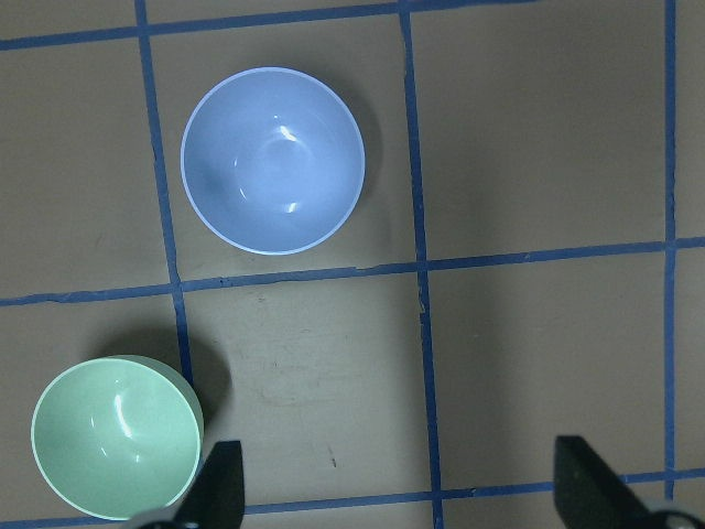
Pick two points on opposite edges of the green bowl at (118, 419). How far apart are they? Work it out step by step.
Real size ≈ 15.1 cm
Edge pixels: (37, 463), (199, 409)
Size in the image = √((199 − 37)² + (463 − 409)²) = 171 px
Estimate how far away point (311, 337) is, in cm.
50.7
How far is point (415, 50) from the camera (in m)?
0.47
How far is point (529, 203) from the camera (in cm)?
48.8
